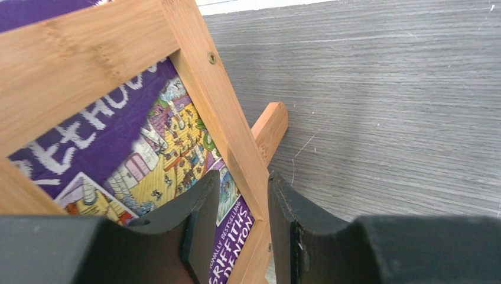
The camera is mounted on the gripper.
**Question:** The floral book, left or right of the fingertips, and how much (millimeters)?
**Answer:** I'd say 53 millimetres left.

